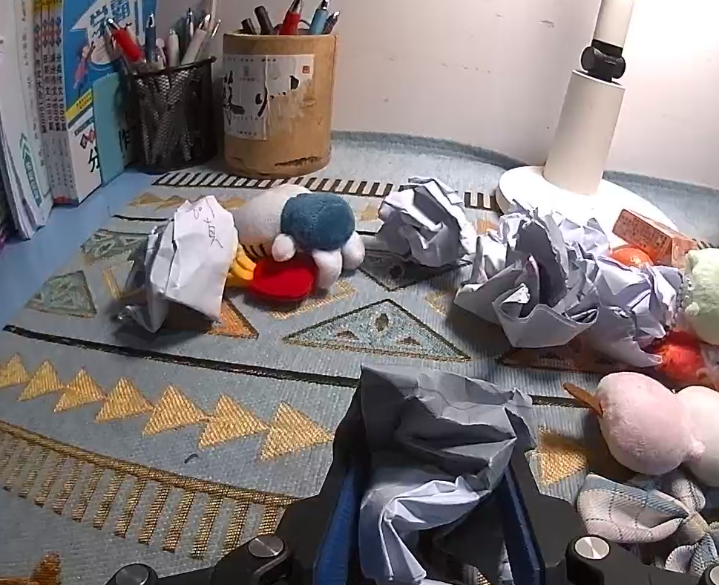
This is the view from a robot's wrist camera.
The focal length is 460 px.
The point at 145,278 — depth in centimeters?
19.6 centimetres
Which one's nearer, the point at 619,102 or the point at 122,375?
the point at 122,375
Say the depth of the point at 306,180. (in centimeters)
36.9 centimetres
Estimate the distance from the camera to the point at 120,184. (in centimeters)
37.0 centimetres
